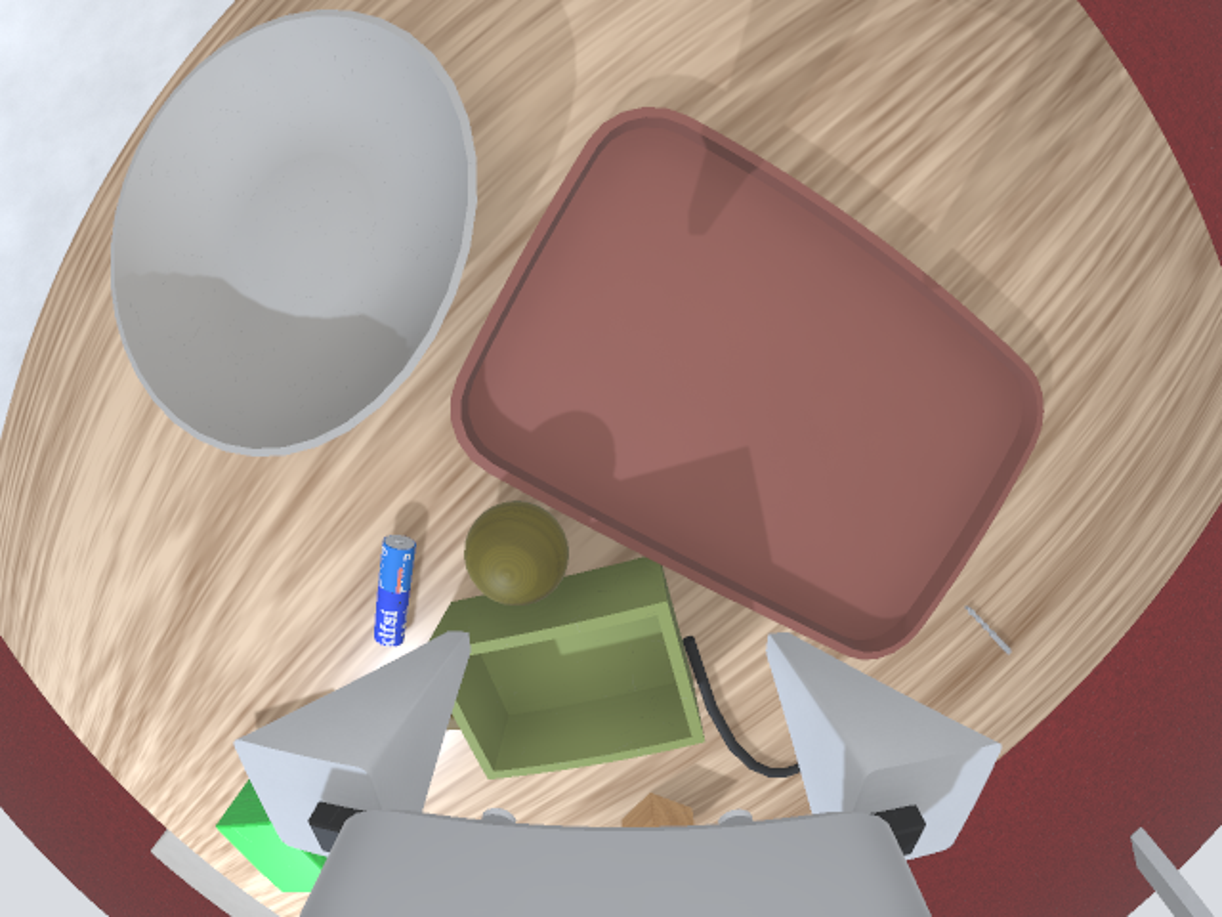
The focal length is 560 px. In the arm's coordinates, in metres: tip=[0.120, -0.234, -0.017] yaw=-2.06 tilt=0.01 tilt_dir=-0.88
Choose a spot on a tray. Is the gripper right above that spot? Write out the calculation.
Tray: at (575, 677)
Where the gripper would land: (618, 539)
Offset right in the picture ≈ -0.019 m
Offset up in the picture ≈ -0.073 m
Picture right, in the arm's axes = (cos(yaw), sin(yaw)) = (cos(-2.06), sin(-2.06)) = (-0.470, -0.883)
Picture up, in the arm's axes = (-sin(yaw), cos(yaw)) = (0.883, -0.470)
Move = offset right * picture right + offset up * picture up = -0.019 * (-0.470, -0.883) + (-0.073) * (0.883, -0.470) = (-0.056, 0.051) m
Goal = tip + move = (0.120, -0.234) + (-0.056, 0.051) = (0.064, -0.183) m
Length of the move = sqrt((-0.056)^2 + 0.051^2) = 0.076 m
Lined up (within 0.02 m)? 0.076 >= 0.02, so no
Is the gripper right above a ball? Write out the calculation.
Ball: at (516, 553)
Where the gripper would land: (618, 539)
Offset right in the picture ≈ -0.035 m
Offset up in the picture ≈ 0.004 m
Picture right, in the arm's axes = (cos(yaw), sin(yaw)) = (cos(-2.06), sin(-2.06)) = (-0.470, -0.883)
Picture up, in the arm's axes = (-sin(yaw), cos(yaw)) = (0.883, -0.470)
Move = offset right * picture right + offset up * picture up = -0.035 * (-0.470, -0.883) + 0.004 * (0.883, -0.470) = (0.020, 0.029) m
Goal = tip + move = (0.120, -0.234) + (0.020, 0.029) = (0.140, -0.205) m
Length of the move = sqrt(0.020^2 + 0.029^2) = 0.035 m
Lined up (within 0.02 m)? 0.035 >= 0.02, so no
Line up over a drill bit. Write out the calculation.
Drill bit: at (990, 631)
Where the gripper would land: (618, 539)
Offset right in the picture ≈ 0.193 m
Offset up in the picture ≈ -0.063 m
Picture right, in the arm's axes = (cos(yaw), sin(yaw)) = (cos(-2.06), sin(-2.06)) = (-0.470, -0.883)
Picture up, in the arm's axes = (-sin(yaw), cos(yaw)) = (0.883, -0.470)
Move = offset right * picture right + offset up * picture up = 0.193 * (-0.470, -0.883) + (-0.063) * (0.883, -0.470) = (-0.146, -0.141) m
Goal = tip + move = (0.120, -0.234) + (-0.146, -0.141) = (-0.026, -0.375) m
Length of the move = sqrt((-0.146)^2 + (-0.141)^2) = 0.203 m
Lined up before moving (within 0.02 m)? 0.203 >= 0.02, so no
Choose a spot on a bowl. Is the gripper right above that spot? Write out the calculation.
Bowl: at (293, 232)
Where the gripper would land: (618, 539)
Offset right in the picture ≈ -0.136 m
Offset up in the picture ≈ 0.126 m
Picture right, in the arm's axes = (cos(yaw), sin(yaw)) = (cos(-2.06), sin(-2.06)) = (-0.470, -0.883)
Picture up, in the arm's axes = (-sin(yaw), cos(yaw)) = (0.883, -0.470)
Move = offset right * picture right + offset up * picture up = -0.136 * (-0.470, -0.883) + 0.126 * (0.883, -0.470) = (0.175, 0.061) m
Goal = tip + move = (0.120, -0.234) + (0.175, 0.061) = (0.295, -0.173) m
Length of the move = sqrt(0.175^2 + 0.061^2) = 0.185 m
Lined up (within 0.02 m)? 0.185 >= 0.02, so no
